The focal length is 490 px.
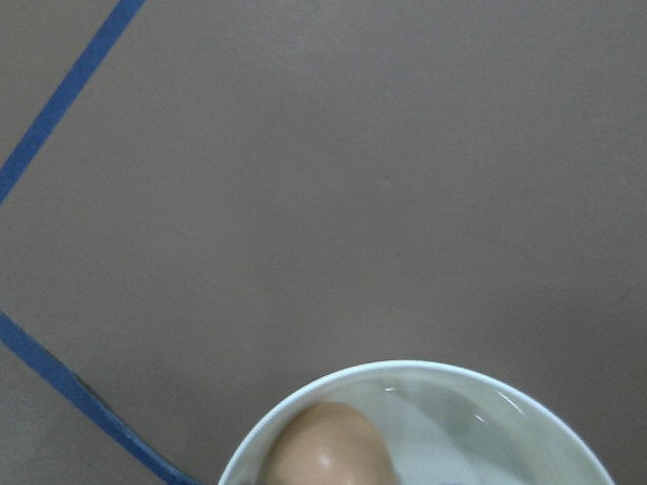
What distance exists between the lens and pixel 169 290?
0.640 feet

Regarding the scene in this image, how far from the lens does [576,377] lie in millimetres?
175

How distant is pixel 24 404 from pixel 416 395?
15.7 cm

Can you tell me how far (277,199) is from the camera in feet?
0.636

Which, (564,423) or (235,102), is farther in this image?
(235,102)

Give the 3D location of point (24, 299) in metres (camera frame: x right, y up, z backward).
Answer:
(-0.124, -0.024, -0.201)

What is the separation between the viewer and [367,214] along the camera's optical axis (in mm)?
189

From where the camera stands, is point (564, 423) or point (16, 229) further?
point (16, 229)

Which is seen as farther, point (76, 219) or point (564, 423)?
point (76, 219)

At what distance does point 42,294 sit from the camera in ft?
0.658

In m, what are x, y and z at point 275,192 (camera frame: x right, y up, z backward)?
(-0.019, 0.020, -0.194)

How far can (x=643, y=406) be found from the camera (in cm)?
17.2

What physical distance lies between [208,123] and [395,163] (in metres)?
0.078

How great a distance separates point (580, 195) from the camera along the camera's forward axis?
0.181 metres

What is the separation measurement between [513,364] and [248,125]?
137 mm

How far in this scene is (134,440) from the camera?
19.0 centimetres

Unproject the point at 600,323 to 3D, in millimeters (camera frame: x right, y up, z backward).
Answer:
(100, -29, -176)

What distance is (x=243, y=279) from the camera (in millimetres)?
192

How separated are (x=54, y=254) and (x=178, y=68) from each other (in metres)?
0.093

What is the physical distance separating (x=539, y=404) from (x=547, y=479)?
2.4 cm
